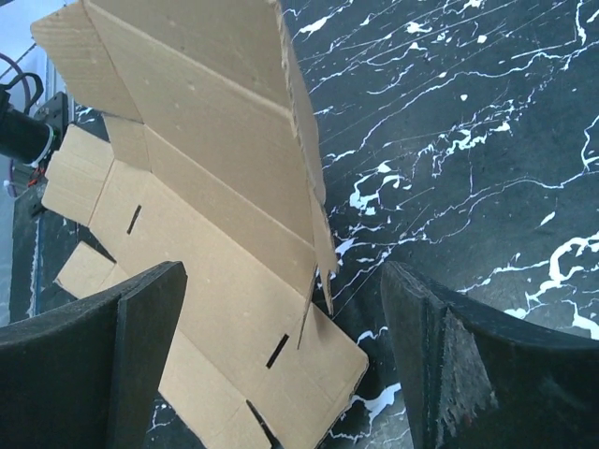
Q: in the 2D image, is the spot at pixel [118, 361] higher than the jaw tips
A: no
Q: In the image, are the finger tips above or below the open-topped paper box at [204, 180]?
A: below
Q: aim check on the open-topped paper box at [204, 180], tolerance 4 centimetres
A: no
